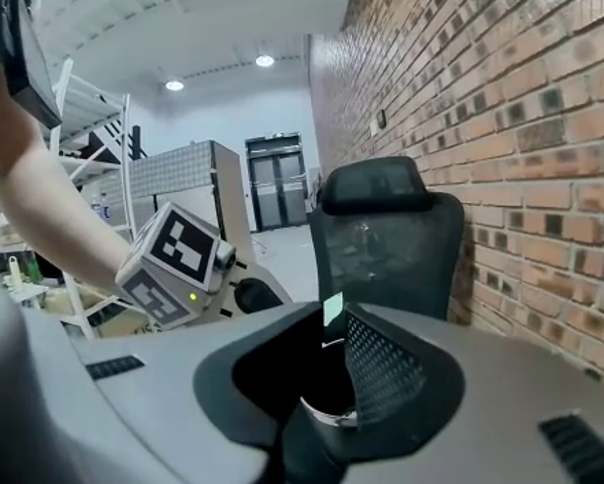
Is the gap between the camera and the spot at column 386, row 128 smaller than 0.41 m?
No
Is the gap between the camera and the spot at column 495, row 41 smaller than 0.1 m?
No
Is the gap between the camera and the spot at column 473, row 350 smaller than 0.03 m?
No
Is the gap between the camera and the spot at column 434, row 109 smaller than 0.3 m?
No
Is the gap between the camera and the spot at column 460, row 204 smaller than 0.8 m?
Yes
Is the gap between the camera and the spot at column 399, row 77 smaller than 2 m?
Yes
